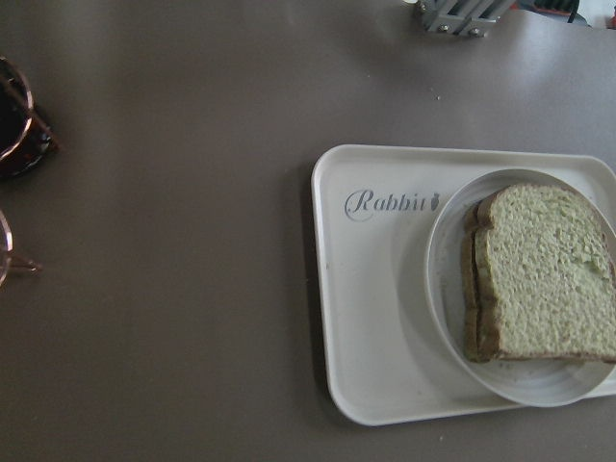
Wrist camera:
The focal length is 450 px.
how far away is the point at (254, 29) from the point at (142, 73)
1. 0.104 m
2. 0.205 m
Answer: 1
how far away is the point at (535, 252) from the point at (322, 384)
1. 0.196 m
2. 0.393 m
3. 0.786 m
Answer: 1
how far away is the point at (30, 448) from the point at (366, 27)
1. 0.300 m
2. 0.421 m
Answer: 2
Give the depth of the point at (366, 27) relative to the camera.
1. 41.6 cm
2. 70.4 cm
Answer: 1
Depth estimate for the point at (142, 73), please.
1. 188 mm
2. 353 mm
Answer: 2
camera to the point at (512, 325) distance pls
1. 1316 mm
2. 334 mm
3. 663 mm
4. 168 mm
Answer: 2
